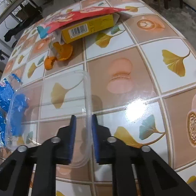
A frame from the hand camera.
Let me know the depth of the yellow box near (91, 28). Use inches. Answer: 7.7 inches.
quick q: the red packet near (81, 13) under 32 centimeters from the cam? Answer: Yep.
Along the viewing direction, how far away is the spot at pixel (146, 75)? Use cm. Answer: 15.3 centimeters.
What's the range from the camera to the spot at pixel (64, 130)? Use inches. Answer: 3.7 inches.
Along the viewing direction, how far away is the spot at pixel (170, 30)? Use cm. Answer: 16.2 centimeters.
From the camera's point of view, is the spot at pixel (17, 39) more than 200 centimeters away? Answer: Nope.
